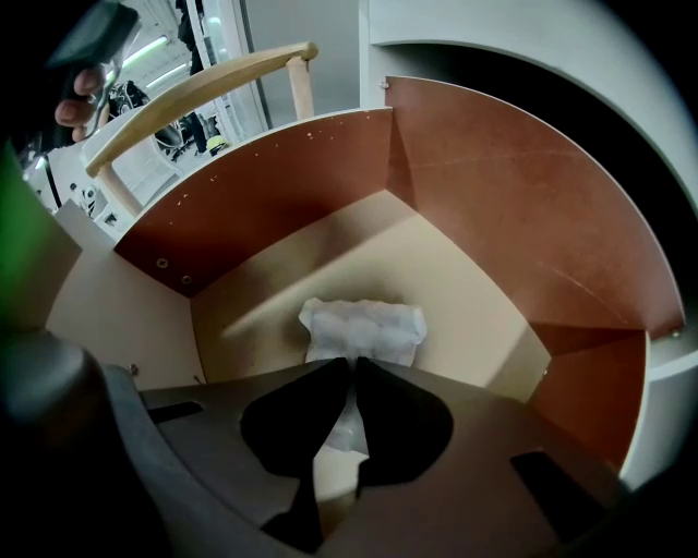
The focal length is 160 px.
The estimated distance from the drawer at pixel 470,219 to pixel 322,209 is 14.8 cm.
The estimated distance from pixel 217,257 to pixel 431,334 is 20.4 cm.
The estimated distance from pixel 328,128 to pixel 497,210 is 15.1 cm.
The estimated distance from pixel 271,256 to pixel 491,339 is 22.2 cm.
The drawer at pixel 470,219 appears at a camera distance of 12.6 cm.
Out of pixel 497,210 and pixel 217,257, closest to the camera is pixel 497,210.
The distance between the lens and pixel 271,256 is 15.9 cm.
